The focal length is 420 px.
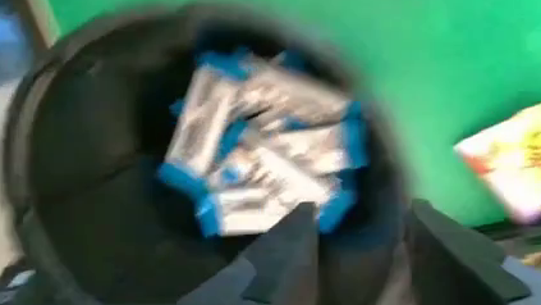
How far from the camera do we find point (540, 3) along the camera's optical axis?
0.244 metres

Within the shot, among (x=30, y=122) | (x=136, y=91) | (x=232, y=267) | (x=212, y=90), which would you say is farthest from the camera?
(x=212, y=90)

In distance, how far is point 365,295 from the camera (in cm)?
18.7

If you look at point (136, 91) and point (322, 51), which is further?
point (136, 91)

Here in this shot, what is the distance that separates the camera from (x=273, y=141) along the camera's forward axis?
28.2cm

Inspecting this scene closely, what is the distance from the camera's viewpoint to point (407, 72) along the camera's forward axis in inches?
10.75

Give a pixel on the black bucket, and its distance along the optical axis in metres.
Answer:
(78, 212), 0.235 metres

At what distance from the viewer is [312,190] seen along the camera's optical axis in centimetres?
28.1

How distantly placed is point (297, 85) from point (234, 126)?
0.051 meters

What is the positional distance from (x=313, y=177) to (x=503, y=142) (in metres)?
0.130

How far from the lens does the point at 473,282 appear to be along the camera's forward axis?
6.3 cm

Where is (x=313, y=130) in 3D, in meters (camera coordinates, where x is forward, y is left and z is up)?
(0.276, -0.030, 0.015)

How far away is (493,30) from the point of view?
254mm

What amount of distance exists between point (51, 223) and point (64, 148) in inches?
1.47

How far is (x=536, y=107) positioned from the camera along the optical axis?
250 millimetres

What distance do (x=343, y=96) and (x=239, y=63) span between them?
0.231 feet

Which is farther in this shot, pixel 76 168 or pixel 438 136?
pixel 438 136

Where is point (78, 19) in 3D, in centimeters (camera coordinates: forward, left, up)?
(31.4, 13.5, 9.5)
